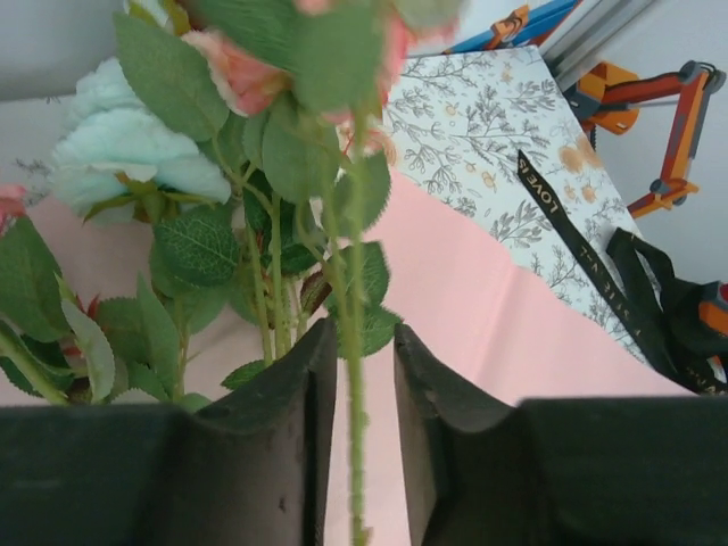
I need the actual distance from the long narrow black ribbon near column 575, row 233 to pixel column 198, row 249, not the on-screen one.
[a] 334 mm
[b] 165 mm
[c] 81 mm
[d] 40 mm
[a]

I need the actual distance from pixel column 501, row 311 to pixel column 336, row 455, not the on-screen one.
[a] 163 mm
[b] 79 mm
[a]

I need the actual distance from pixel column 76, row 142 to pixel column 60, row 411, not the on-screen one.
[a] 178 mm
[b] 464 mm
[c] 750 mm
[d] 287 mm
[a]

